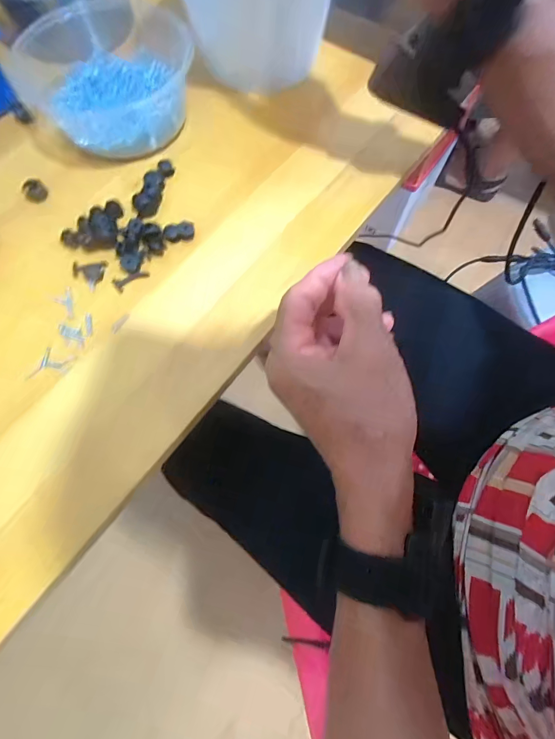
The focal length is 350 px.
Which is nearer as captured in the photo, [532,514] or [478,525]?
[532,514]

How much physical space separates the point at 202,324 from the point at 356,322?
0.134 metres

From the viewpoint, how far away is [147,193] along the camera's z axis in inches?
11.16

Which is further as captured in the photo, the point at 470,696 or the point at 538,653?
the point at 470,696

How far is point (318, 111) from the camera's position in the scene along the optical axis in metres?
0.329

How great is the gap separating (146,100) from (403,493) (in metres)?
0.375

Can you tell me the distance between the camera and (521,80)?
209 millimetres

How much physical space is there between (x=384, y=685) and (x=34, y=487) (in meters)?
0.225

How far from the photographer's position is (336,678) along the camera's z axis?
0.529ft

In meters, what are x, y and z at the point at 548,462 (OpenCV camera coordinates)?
(0.196, 0.068, 0.251)

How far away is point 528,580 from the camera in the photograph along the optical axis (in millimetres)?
221

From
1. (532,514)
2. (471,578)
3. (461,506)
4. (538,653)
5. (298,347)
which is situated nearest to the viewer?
(298,347)

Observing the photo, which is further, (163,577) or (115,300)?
(163,577)

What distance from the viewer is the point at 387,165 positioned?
31.0 centimetres

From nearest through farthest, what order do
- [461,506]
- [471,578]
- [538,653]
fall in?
[538,653]
[471,578]
[461,506]

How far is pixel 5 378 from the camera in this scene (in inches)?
10.13

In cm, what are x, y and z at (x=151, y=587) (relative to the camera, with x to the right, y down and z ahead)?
(-29.4, 51.0, 80.7)

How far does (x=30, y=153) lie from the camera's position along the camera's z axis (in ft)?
1.041

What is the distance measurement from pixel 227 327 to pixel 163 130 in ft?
0.647

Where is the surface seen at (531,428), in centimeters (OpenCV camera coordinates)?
(21.7, 5.1, 29.6)

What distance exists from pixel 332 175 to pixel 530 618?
36.1cm

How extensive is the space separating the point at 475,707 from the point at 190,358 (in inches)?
12.64

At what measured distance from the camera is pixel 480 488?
28.7cm
